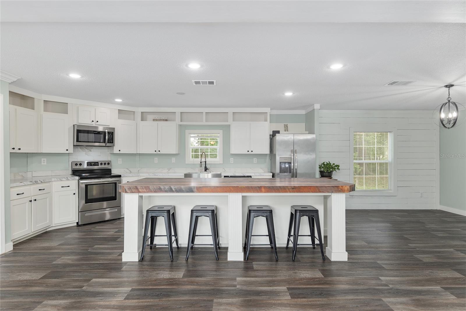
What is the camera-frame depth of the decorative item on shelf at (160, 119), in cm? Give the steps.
Edges: (152, 119), (167, 119)
Actual size across the line of sight ≈ 37.7 cm
Apparent size = 167 - 152 = 15 px
Focal length ≈ 250 px
Depth = focal length × actual size / apparent size = 250 × 37.7 / 15 = 628.3 cm
